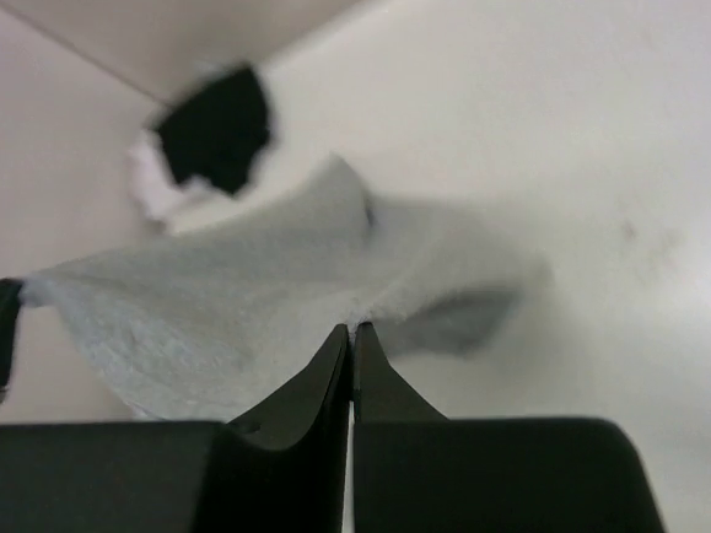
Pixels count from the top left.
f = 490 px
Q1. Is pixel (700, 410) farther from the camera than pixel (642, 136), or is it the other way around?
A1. pixel (642, 136)

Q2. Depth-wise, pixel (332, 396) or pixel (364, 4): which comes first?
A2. pixel (332, 396)

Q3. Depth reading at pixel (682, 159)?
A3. about 405 millimetres

